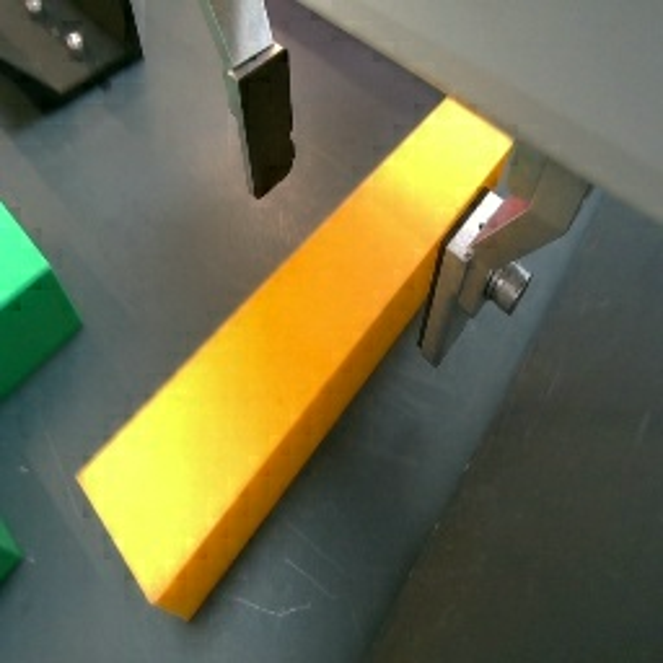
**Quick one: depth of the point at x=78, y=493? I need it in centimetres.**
14.9 cm

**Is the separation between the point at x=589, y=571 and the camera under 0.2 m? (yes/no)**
Yes

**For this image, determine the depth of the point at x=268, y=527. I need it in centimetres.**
14.7 cm

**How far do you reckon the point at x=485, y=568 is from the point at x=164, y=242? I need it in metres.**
0.175 m

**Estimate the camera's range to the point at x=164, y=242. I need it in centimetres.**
20.2 cm

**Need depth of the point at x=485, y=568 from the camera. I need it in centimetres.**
12.0 cm

